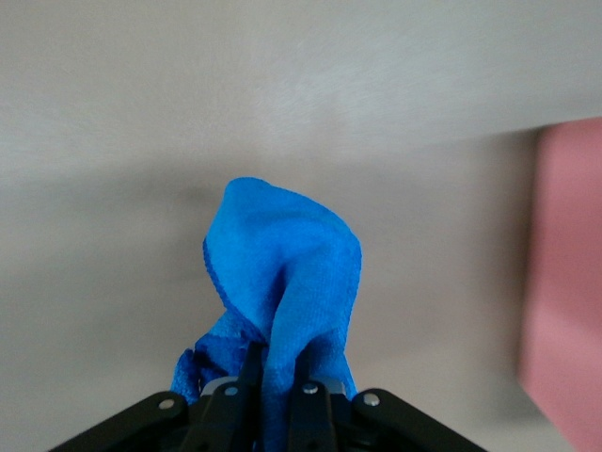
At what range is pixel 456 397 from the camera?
0.959 feet

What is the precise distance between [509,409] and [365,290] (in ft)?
0.551

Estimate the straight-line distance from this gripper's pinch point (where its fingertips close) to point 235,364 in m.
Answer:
0.022

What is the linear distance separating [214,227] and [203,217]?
0.073 meters

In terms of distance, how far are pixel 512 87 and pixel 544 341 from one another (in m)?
0.180

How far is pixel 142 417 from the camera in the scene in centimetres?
10.3

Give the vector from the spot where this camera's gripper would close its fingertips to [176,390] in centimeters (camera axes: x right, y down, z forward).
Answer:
(-5.2, 2.1, 1.5)

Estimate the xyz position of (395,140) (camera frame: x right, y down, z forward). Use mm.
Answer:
(60, -56, 237)

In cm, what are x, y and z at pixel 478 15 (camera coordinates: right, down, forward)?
(10.8, -13.0, 22.1)

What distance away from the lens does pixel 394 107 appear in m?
0.232

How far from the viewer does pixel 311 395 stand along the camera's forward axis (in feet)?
0.369

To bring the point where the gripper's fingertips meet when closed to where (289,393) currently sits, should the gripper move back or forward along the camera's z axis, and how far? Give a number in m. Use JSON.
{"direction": "back", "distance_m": 0.046}

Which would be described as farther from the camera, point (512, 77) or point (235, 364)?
point (512, 77)

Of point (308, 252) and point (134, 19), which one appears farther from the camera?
point (134, 19)

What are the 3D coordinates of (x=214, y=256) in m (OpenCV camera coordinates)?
(-0.040, 0.013, 0.165)

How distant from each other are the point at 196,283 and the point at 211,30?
160 mm

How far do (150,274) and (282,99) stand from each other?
0.477 feet

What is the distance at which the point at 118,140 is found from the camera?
0.733 ft

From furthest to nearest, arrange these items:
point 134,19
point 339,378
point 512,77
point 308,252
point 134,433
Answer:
point 512,77, point 134,19, point 308,252, point 339,378, point 134,433

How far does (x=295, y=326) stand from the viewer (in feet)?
0.445

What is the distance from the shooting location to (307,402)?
108mm

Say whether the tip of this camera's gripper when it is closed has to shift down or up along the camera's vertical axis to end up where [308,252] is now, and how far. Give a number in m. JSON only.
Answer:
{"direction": "up", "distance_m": 0.048}

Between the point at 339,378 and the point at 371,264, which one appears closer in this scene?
the point at 339,378

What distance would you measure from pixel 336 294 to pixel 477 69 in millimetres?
179

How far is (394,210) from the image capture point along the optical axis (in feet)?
0.816

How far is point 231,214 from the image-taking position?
172 mm

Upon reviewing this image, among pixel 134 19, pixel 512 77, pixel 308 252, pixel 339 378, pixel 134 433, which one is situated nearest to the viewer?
pixel 134 433
